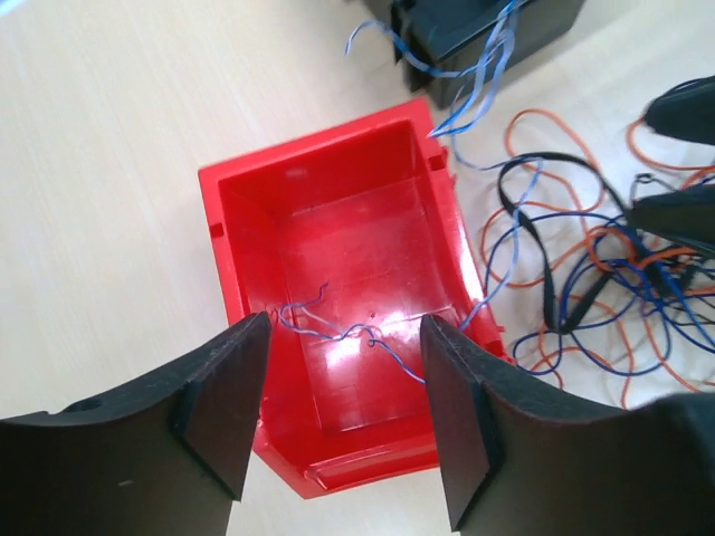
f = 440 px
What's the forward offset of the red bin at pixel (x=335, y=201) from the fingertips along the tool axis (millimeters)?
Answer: I'd say 135 millimeters.
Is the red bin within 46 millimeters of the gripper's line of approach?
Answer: no
